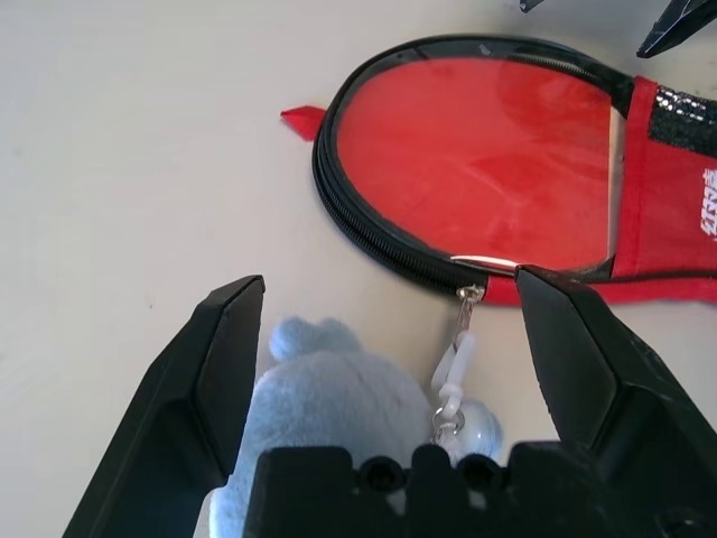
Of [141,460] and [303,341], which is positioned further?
[303,341]

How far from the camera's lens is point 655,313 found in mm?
202

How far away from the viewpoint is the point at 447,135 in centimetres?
24.9

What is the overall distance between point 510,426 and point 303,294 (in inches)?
4.12

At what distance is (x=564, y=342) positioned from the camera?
0.096 metres

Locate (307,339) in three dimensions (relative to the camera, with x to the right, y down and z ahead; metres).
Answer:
(-0.019, 0.025, 0.167)

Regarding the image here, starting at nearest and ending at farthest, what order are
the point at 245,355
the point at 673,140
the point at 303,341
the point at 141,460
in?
the point at 141,460, the point at 245,355, the point at 303,341, the point at 673,140

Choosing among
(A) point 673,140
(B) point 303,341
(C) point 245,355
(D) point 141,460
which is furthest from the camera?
(A) point 673,140

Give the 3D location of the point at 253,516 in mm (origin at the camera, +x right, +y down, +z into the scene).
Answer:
(-14, 33, 60)

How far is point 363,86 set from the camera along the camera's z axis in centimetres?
26.9

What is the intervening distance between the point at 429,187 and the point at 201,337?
0.541 feet

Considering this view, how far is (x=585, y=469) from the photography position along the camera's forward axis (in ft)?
0.197

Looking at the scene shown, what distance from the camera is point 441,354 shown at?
193 millimetres

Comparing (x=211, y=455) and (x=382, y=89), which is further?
(x=382, y=89)

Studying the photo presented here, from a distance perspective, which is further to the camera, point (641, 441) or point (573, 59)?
point (573, 59)

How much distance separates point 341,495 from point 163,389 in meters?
0.039

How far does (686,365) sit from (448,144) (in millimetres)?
155

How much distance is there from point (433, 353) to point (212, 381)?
0.406 ft

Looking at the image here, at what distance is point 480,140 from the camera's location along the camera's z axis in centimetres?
24.7

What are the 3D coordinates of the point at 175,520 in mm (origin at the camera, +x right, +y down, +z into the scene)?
(-32, 44, 77)

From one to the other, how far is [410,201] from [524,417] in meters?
0.113

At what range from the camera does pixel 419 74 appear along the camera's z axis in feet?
0.898

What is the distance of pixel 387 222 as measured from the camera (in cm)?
21.6
